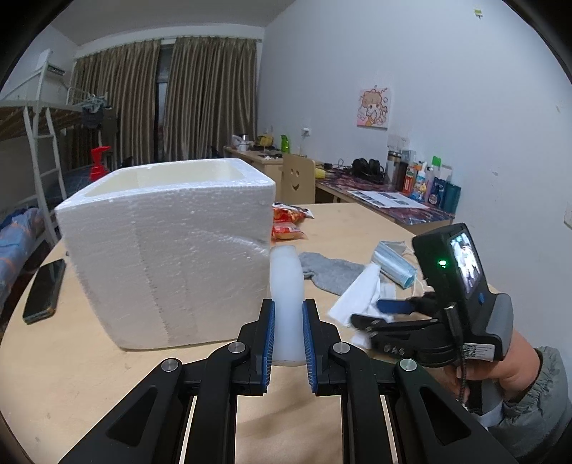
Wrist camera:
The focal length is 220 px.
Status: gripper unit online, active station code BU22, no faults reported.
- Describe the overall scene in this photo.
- The view shows a room with a light wooden tabletop in front, holding a large white box, a phone-like dark object, some cloths and small packets. A hand on the right holds a black device, and dark gripper fingers reach in from the bottom. Behind are more desks with bottles and other clutter, dark curtains, and a loft-style bed frame on the left.
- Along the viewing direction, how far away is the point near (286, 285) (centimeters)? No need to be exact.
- about 13 centimeters
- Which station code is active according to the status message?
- BU22
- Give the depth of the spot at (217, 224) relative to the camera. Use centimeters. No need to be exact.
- about 15 centimeters
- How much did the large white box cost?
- The photo can't show its price.
